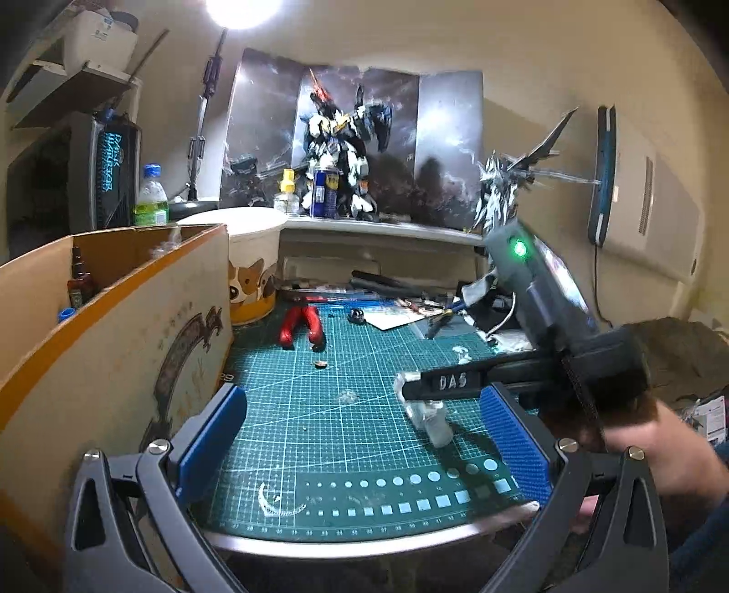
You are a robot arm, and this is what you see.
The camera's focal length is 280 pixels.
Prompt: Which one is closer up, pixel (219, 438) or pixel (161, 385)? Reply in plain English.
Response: Comparing pixel (219, 438) with pixel (161, 385), the nearer to the camera is pixel (219, 438).

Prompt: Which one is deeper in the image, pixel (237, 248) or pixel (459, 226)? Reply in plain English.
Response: Of pixel (459, 226) and pixel (237, 248), the one farther from the camera is pixel (459, 226).

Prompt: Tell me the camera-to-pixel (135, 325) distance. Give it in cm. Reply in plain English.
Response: Relative to the camera, pixel (135, 325) sits at a depth of 10.1 cm.

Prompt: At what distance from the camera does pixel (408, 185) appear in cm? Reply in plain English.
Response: Along the camera's viewing axis, pixel (408, 185) is 60.0 cm out.

